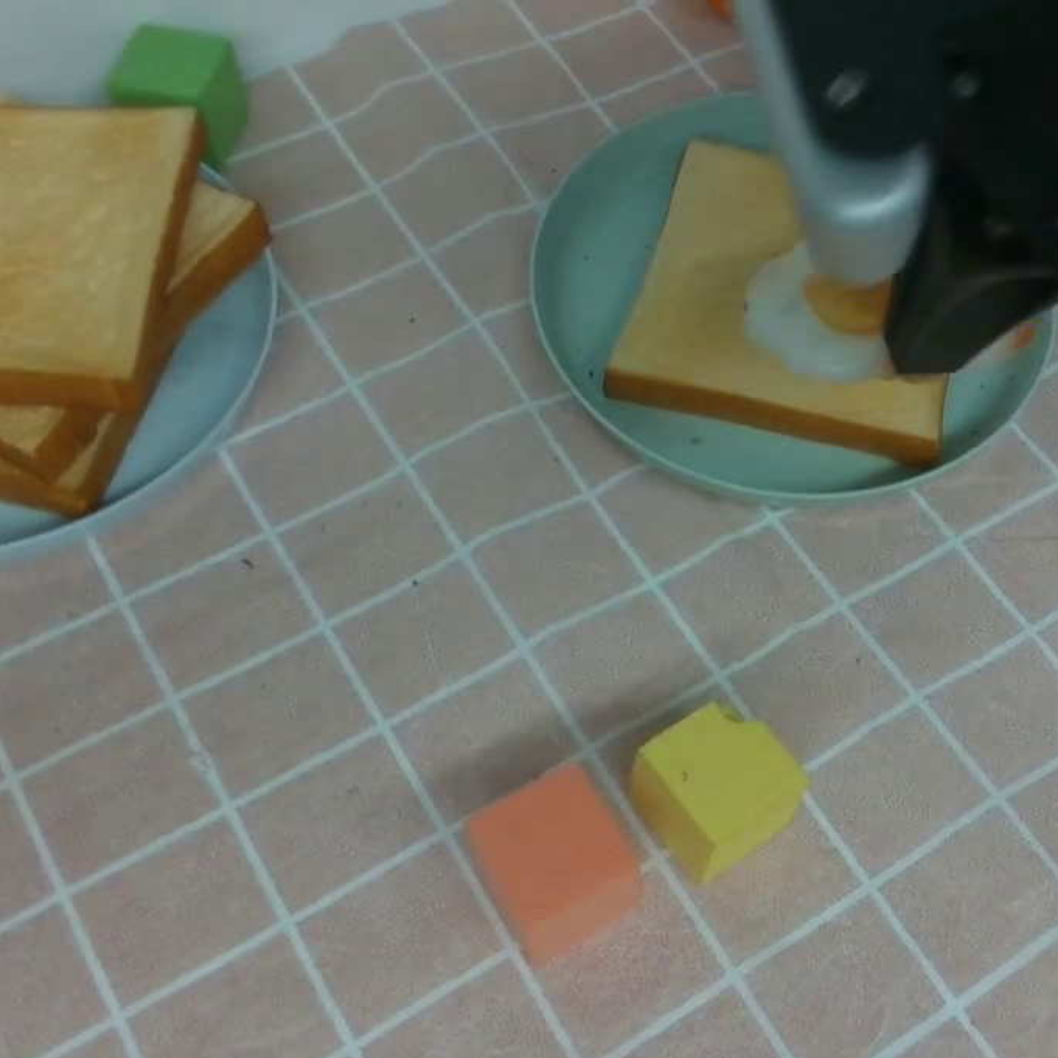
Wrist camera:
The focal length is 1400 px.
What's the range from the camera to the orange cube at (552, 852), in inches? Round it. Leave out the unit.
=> 15
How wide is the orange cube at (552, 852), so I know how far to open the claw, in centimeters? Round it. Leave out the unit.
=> 4
